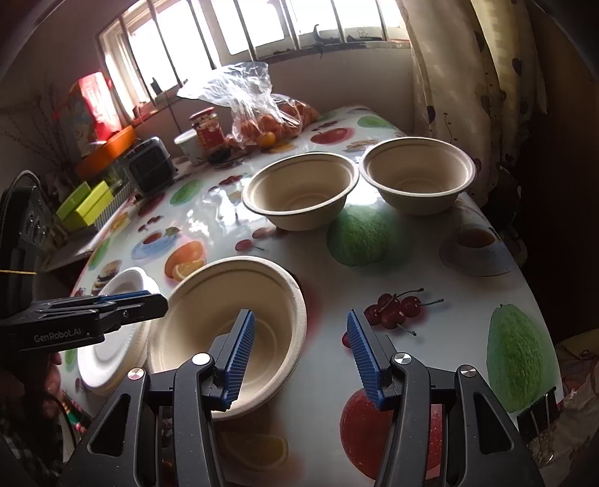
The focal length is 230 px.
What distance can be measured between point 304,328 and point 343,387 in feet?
0.191

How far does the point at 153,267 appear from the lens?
290mm

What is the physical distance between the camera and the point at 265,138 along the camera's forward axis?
0.460 metres

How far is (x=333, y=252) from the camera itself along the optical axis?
228mm

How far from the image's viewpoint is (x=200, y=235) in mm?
309

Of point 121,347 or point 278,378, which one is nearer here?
point 278,378

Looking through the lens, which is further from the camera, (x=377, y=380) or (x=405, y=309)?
(x=405, y=309)

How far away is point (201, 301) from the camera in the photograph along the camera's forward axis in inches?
7.55

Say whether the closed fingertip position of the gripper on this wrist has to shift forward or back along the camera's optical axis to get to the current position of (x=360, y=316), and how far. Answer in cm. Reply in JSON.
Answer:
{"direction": "back", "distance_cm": 2.2}

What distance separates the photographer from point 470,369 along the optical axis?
62 mm

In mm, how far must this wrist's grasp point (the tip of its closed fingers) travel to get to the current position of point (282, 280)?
39

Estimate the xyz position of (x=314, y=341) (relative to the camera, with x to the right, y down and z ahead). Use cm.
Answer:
(1.2, 6.8, 17.2)

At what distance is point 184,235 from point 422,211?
0.322 meters

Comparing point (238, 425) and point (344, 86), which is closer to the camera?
point (238, 425)

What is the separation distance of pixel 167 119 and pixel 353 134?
69.5cm

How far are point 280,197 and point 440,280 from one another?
0.692ft

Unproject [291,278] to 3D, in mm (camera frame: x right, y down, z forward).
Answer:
(-6, 17, 160)

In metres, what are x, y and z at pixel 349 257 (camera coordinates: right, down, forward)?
(0.049, 0.003, 0.218)

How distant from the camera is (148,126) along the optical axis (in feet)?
2.132

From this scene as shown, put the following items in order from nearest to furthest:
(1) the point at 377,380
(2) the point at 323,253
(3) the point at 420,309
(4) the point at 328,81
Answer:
1. (1) the point at 377,380
2. (3) the point at 420,309
3. (2) the point at 323,253
4. (4) the point at 328,81

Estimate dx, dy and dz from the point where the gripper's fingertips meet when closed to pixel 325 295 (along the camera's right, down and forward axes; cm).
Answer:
(2.2, -0.1, 6.8)

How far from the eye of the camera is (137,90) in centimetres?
59.1

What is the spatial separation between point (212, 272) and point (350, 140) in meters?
0.359

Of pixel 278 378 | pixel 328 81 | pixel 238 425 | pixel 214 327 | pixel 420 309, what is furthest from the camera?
pixel 328 81

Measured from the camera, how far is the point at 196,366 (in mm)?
71

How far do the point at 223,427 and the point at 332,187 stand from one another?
10.94 inches

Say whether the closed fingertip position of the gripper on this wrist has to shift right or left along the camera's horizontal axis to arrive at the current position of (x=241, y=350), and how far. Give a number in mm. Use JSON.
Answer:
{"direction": "left", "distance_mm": 26}
